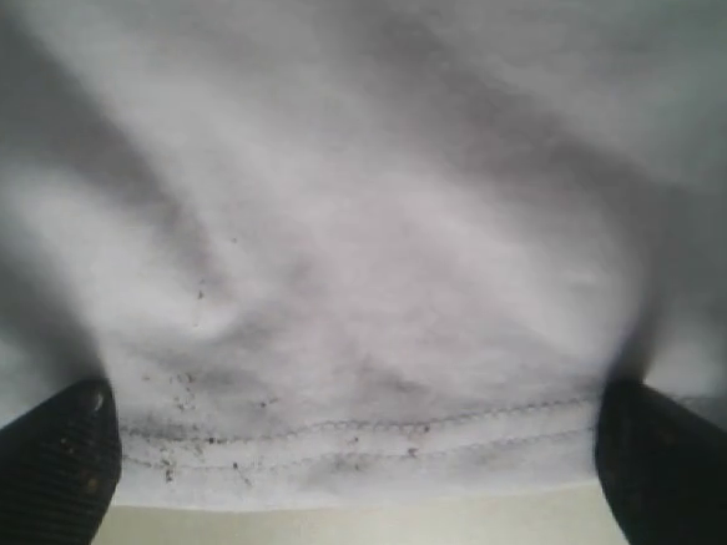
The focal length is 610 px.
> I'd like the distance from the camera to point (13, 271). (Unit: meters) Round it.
roughly 0.11m
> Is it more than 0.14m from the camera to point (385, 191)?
nope
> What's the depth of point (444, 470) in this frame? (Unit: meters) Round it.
roughly 0.12m
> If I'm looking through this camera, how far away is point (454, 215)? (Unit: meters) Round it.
roughly 0.11m
